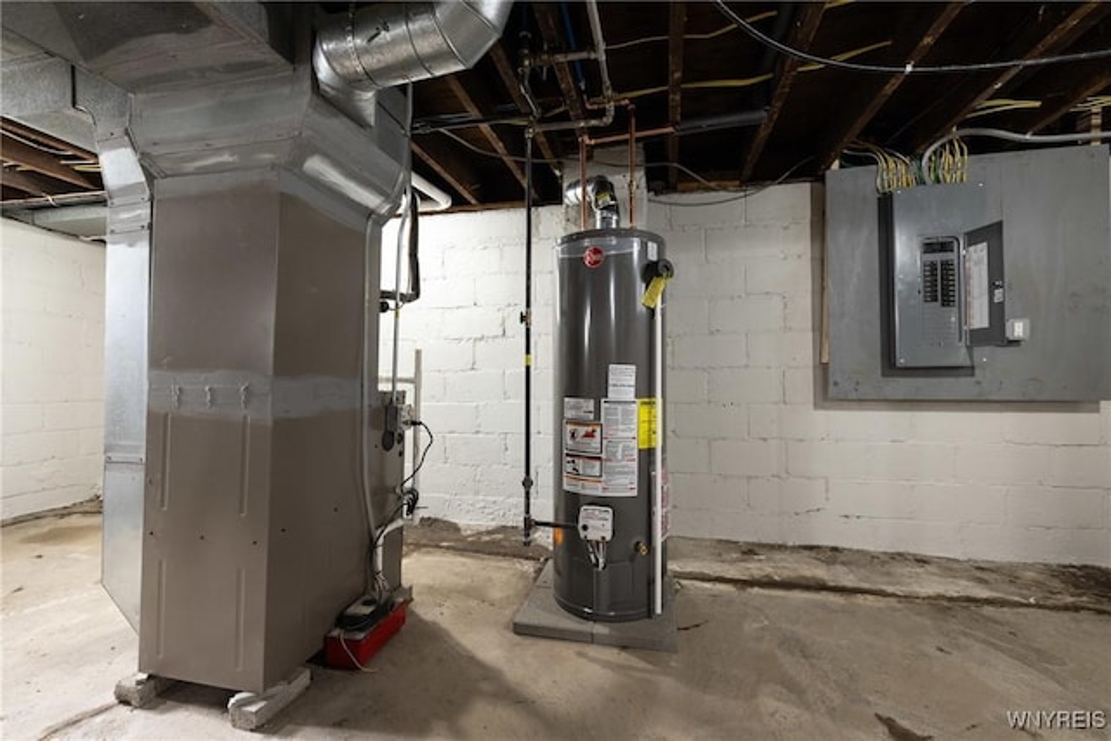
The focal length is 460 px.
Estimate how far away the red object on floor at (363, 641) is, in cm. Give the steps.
Opposite edges: (322, 656), (406, 618)
True span ~ 31.0 cm
Apparent span = sqrt((406 - 322)**2 + (656 - 618)**2) = 92 px
Depth = focal length * true span / apparent span = 460 * 31.0 / 92 = 155.0 cm
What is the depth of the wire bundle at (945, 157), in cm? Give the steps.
Opposite edges: (921, 160), (967, 160)
True span ~ 23.6 cm
Apparent span = 967 - 921 = 46 px
Depth = focal length * true span / apparent span = 460 * 23.6 / 46 = 236.0 cm
